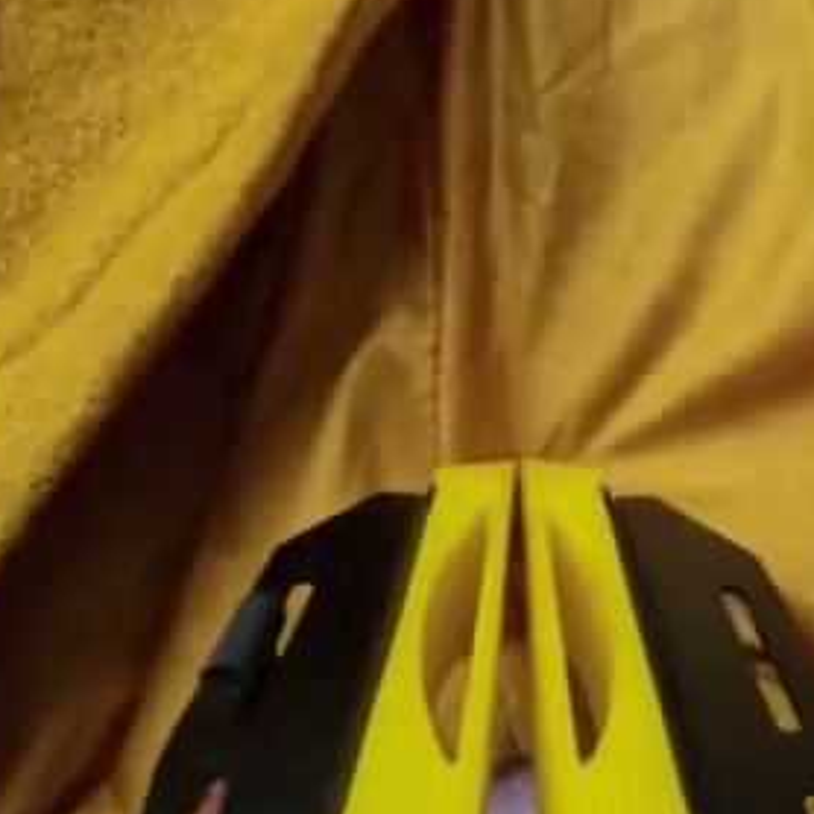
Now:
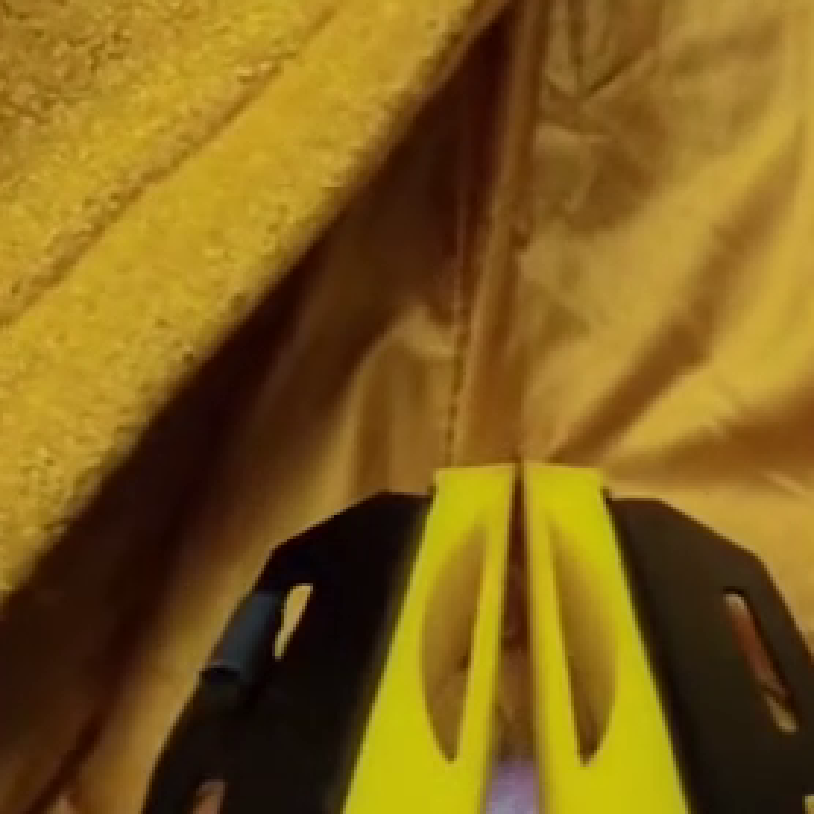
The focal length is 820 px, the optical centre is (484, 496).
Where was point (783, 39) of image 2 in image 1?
[742, 8]
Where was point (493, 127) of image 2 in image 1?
[439, 139]
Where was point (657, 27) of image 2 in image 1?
[606, 28]
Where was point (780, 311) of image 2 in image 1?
[765, 262]
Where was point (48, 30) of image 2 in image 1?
[67, 121]
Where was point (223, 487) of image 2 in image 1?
[233, 489]
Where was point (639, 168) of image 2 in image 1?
[601, 157]
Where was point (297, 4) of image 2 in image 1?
[256, 66]
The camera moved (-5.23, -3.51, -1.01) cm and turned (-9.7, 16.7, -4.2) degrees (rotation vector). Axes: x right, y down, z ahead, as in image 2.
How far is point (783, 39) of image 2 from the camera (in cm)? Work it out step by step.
Same point in image 1: (742, 8)
Lens distortion: too large to triangulate
Depth by eye ≈ 17.6 cm
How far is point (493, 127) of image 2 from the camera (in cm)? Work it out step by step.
Same point in image 1: (439, 139)
Lens distortion: too large to triangulate
Depth by eye ≈ 16.5 cm
